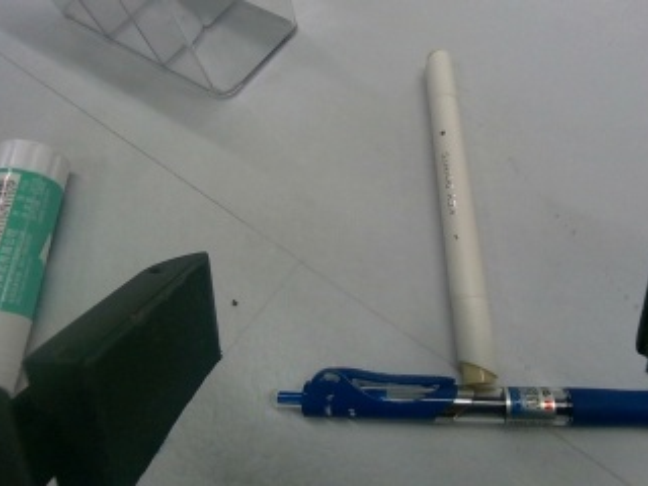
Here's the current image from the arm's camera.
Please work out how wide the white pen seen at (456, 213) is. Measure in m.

Somewhere near 0.012 m.

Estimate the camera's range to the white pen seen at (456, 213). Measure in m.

It's roughly 0.165 m from the lens.

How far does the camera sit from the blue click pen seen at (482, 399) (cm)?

It's roughly 14.1 cm from the lens.

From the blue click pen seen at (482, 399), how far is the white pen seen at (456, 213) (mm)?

Approximately 66 mm.

